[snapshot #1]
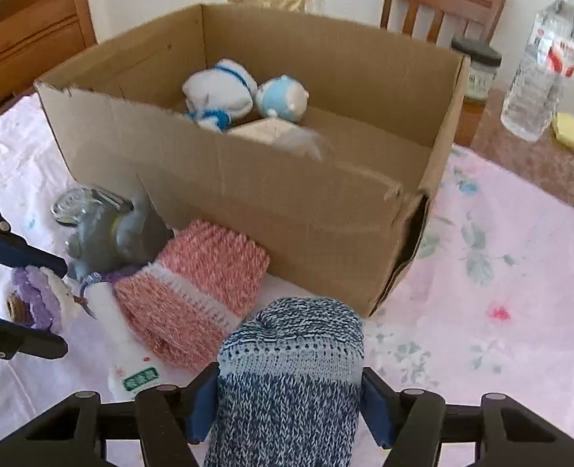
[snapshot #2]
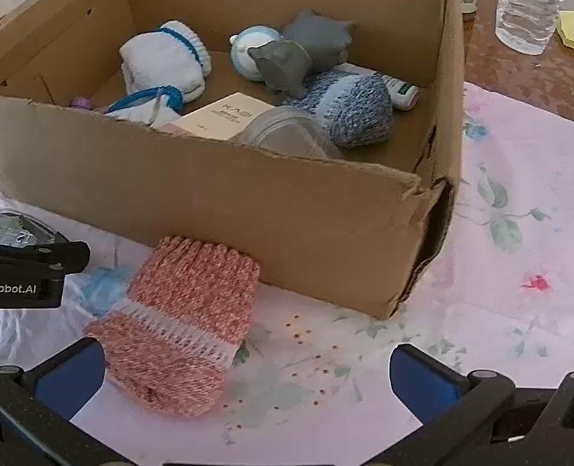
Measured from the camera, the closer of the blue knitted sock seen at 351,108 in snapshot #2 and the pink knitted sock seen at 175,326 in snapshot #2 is the pink knitted sock.
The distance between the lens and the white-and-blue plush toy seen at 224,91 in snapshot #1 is 33 cm.
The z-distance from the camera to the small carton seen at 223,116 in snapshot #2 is 27 cm.
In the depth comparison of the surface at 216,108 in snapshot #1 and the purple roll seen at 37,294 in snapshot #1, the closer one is the purple roll seen at 37,294 in snapshot #1.
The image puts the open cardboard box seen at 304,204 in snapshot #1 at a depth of 17 cm.
